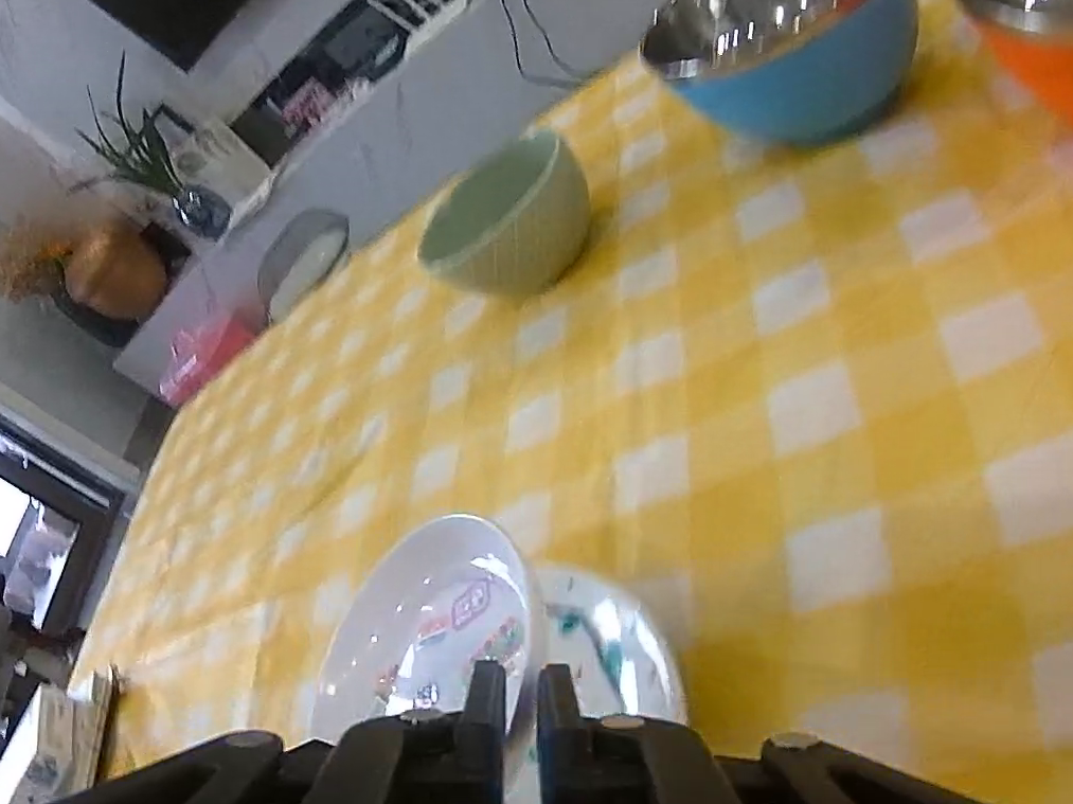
The green ceramic bowl near (515,221) width (cm)? Tell me briefly. Roughly 8.4cm.
Who's farther from the camera here, the blue steel-lined bowl near (791,40) or the green ceramic bowl near (515,221)? Tell me briefly. the green ceramic bowl
If I drew a straight line from the green ceramic bowl near (515,221) to the blue steel-lined bowl near (791,40), how long would it be (cm)? Tell me briefly. About 15.2cm, straight-line.
